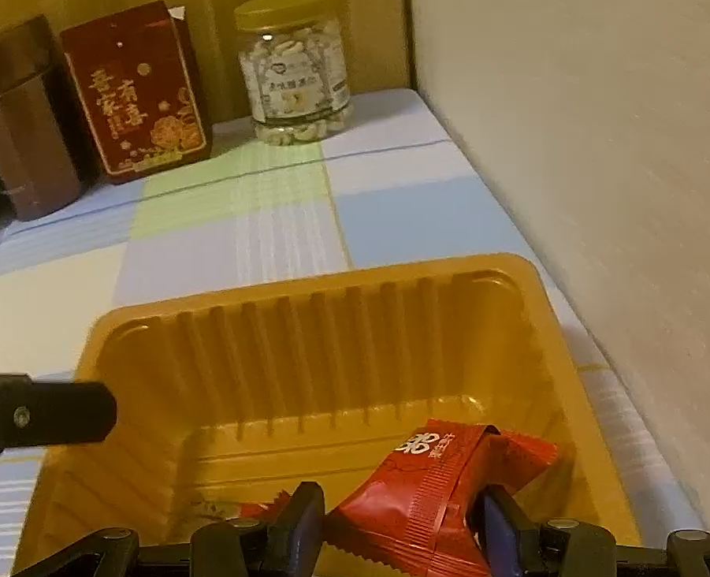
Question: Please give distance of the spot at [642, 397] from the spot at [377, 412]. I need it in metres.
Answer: Straight line: 0.133 metres.

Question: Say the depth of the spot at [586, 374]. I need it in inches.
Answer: Looks like 11.5 inches.

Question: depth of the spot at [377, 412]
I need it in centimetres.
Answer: Around 28.7 centimetres.

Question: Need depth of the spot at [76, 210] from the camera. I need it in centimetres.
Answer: The depth is 53.8 centimetres.

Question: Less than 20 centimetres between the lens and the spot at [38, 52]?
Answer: no

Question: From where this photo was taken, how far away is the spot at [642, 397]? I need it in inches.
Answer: Estimated at 10.3 inches.

